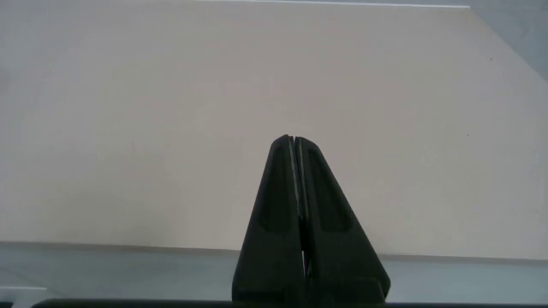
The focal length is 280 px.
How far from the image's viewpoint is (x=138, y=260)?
0.944ft

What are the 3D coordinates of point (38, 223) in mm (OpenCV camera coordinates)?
(-250, 75, 297)

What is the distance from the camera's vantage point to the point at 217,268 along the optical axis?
0.29 m

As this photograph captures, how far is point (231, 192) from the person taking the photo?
329 millimetres

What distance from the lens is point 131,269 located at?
0.977 ft

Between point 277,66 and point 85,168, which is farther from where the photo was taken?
point 277,66

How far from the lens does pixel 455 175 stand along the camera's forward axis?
1.063 ft

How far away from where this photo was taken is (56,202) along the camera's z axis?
1.030 ft

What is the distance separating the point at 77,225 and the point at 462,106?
517 mm

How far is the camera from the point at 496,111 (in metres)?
0.40

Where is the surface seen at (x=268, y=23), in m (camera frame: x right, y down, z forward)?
(-0.011, -0.279, 0.600)

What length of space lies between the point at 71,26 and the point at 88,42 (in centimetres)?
8.2

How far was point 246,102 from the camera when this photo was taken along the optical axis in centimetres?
43.3

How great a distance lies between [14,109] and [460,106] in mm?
646

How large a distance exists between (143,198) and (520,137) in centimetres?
47.9

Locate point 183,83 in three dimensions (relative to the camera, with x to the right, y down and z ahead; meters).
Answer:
(-0.148, -0.116, 0.462)

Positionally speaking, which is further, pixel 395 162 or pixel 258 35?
pixel 258 35

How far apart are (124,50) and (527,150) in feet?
2.12

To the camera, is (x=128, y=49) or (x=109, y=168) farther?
(x=128, y=49)

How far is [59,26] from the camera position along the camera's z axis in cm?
56.9

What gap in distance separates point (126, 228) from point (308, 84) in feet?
1.03
